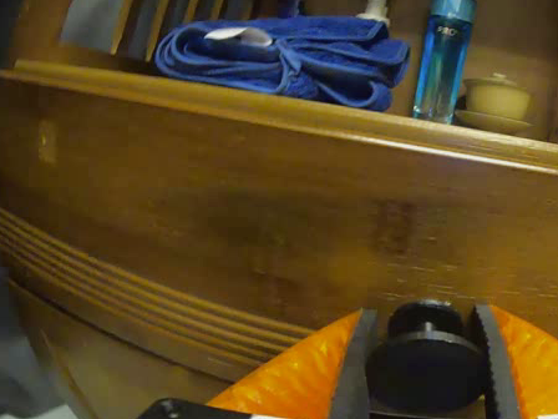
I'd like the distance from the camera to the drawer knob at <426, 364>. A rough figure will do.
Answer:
4 inches
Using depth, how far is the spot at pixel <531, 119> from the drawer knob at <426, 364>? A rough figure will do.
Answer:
20 inches
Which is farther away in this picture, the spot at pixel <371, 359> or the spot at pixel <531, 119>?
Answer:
the spot at pixel <531, 119>
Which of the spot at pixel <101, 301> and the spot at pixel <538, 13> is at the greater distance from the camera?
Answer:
the spot at pixel <538, 13>
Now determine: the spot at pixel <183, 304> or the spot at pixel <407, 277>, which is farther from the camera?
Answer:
the spot at pixel <183, 304>
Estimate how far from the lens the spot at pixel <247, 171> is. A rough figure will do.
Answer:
6 inches
